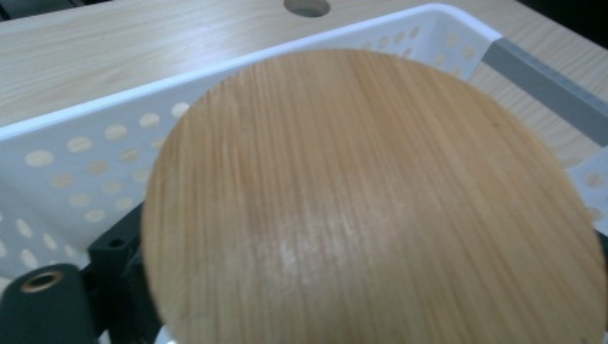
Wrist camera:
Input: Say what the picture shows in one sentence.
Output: The picture shows a close view of a round wooden disc in front of a white perforated basket on a light wood-grain table.
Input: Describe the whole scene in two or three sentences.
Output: A round, flat wooden piece fills much of the view, held above or resting in a white plastic basket with round holes in its sides. The basket has a grey handle and sits on a light wood-grain table. Black gripper parts are partly visible near the lower edges.
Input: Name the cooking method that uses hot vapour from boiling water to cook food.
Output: Steaming
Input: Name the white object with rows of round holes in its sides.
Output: It is a plastic basket.
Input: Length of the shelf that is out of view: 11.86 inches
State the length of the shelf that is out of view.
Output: The shelf is 11.86 inches long.
Input: What is the depth value of the round wooden disc @ (373, 208)? Roughly is fine. Reply in plain English.
Output: From the lens, the round wooden disc @ (373, 208) is about 4 cm away.
Input: Let me know the depth of the spot at (529, 35). Roughly is fine. Reply in plain English.
Output: The image puts the spot at (529, 35) at a depth of 34 cm.
